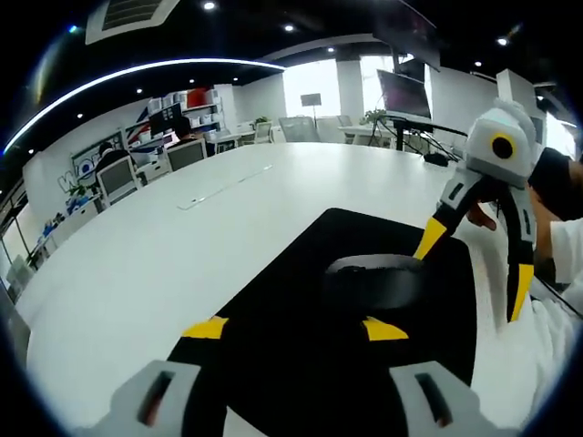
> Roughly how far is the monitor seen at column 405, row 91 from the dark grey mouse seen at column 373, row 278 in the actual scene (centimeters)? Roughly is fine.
around 101 centimeters
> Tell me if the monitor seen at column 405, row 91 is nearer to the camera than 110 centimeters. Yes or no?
yes
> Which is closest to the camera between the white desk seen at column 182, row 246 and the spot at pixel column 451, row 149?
the white desk seen at column 182, row 246
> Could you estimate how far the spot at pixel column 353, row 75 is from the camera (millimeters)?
around 3402 millimeters
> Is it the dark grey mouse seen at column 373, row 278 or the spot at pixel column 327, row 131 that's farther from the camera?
the spot at pixel column 327, row 131
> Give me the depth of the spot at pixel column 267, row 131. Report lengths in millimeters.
around 3409 millimeters
